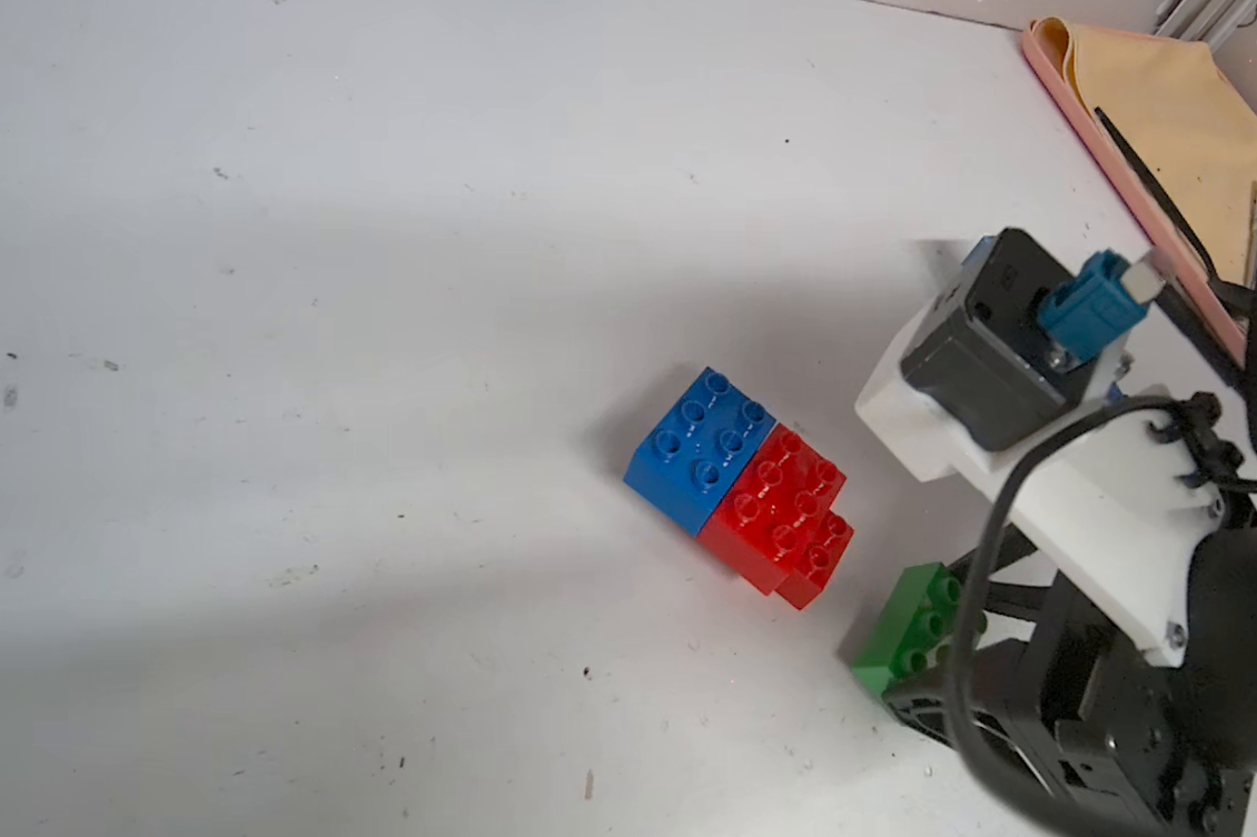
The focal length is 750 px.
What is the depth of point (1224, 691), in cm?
16.9
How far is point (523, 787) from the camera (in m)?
0.22
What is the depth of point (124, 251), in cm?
25.1
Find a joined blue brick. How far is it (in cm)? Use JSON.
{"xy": [704, 440], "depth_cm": 26.6}
